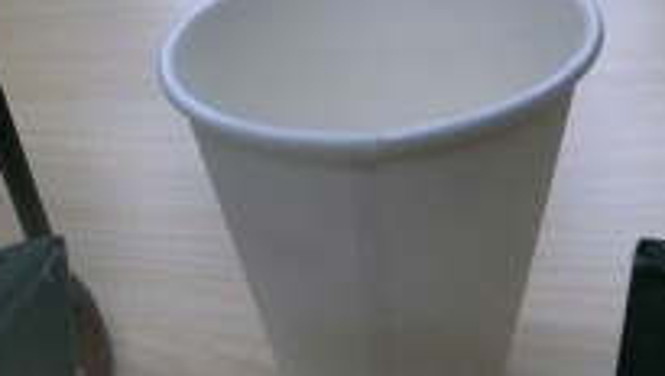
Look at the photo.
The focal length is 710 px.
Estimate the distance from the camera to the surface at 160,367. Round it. 7 inches
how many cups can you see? there's one cup.
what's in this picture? a plain white paper cup on a light wood-look surface, with dark gripper parts at the left and right edges.
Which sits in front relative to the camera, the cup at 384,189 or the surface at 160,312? the cup at 384,189
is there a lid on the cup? no, it's open
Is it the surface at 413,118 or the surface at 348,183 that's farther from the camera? the surface at 413,118
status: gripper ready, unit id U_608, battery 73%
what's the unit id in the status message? U_608
